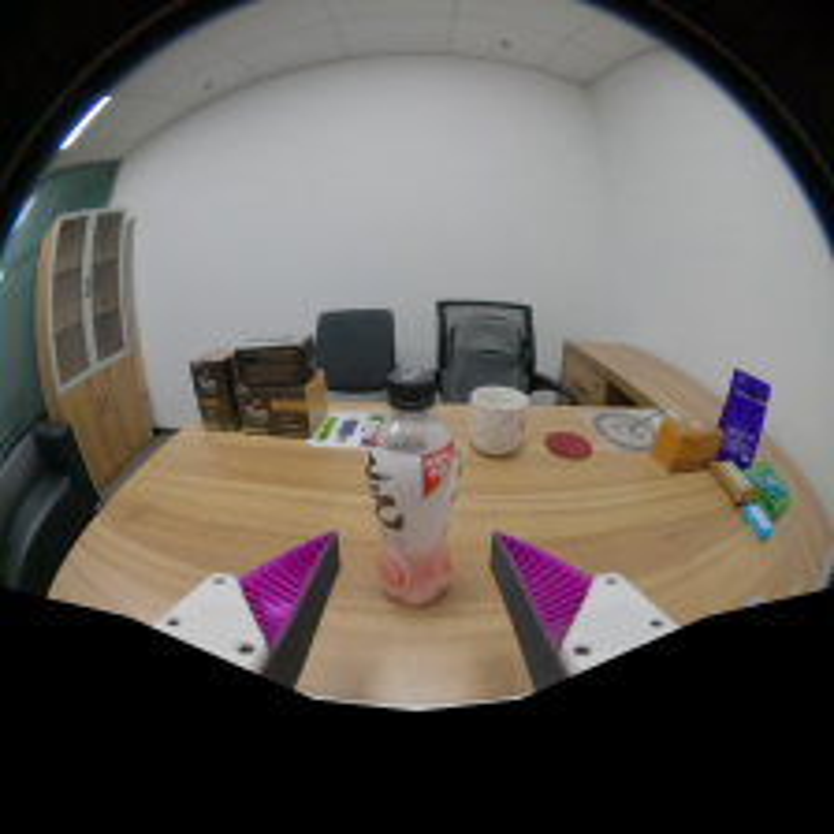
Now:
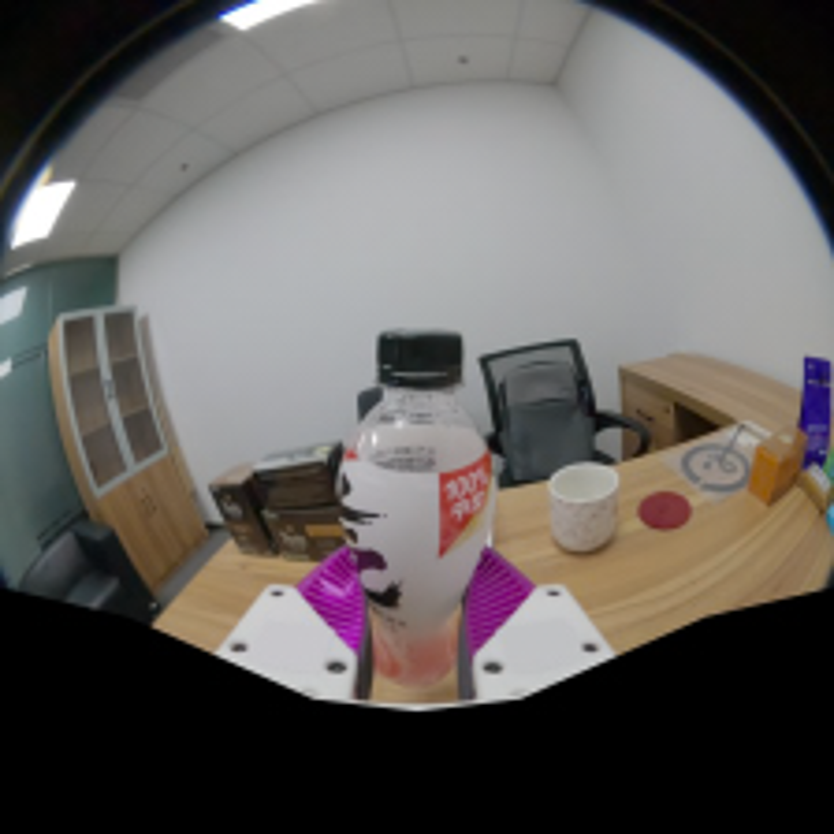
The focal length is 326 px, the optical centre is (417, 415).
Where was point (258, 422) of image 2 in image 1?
[219, 329]
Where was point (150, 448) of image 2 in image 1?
[113, 347]
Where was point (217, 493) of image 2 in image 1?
[197, 369]
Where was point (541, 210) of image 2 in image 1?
[531, 187]
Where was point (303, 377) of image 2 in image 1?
[270, 291]
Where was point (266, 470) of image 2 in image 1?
[248, 349]
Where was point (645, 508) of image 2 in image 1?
[551, 439]
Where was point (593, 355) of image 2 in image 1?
[545, 325]
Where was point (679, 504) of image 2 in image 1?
[582, 445]
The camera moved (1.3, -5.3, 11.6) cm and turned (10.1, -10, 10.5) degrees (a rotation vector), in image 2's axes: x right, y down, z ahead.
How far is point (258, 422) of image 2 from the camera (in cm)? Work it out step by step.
Match in image 1: (219, 329)
Lens distortion: too large to triangulate
Depth by eye ≈ 179.1 cm
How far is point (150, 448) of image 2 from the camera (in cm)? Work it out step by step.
Match in image 1: (113, 347)
Lens distortion: too large to triangulate
Depth by eye ≈ 170.2 cm
